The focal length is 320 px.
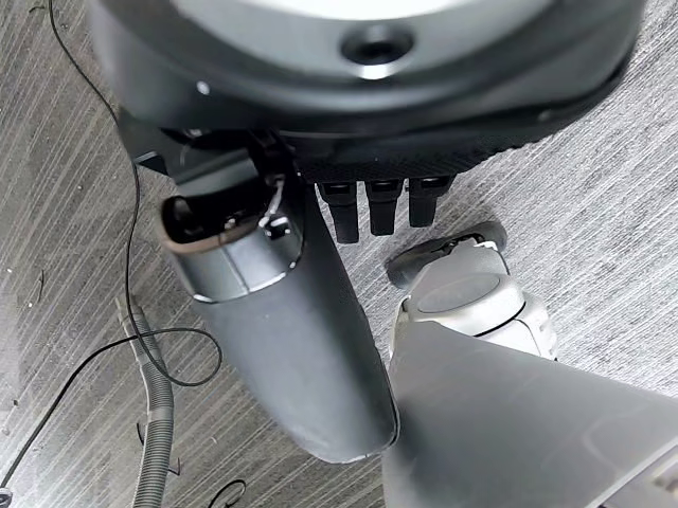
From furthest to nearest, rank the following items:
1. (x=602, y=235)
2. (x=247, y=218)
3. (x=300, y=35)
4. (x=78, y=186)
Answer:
1. (x=78, y=186)
2. (x=602, y=235)
3. (x=247, y=218)
4. (x=300, y=35)

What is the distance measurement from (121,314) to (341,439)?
874 millimetres

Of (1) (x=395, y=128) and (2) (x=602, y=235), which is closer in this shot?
(1) (x=395, y=128)

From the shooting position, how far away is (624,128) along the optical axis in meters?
0.469

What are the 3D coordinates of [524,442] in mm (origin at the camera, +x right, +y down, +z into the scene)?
(58, 55, 99)

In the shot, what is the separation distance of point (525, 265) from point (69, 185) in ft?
3.294

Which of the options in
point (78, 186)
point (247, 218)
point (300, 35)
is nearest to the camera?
point (300, 35)

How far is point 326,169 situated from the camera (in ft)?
0.261

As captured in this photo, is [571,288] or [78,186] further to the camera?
[78,186]

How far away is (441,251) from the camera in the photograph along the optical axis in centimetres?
53.5

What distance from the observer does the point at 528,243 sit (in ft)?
1.741

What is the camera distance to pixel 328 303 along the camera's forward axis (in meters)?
0.085

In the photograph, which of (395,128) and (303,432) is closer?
(395,128)

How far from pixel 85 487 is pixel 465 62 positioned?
1386mm

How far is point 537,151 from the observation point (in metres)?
0.503

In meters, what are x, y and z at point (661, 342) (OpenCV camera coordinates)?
(0.523, 0.125, 0.511)

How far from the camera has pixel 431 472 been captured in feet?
0.385

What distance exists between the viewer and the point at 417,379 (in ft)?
0.585

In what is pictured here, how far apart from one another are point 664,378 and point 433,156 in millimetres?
716

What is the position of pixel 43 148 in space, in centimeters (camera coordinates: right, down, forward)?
(-70.9, -28.1, 77.2)

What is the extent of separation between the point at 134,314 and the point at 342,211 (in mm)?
779

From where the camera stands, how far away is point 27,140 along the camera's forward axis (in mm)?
783

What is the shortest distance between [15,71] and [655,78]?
1285 mm
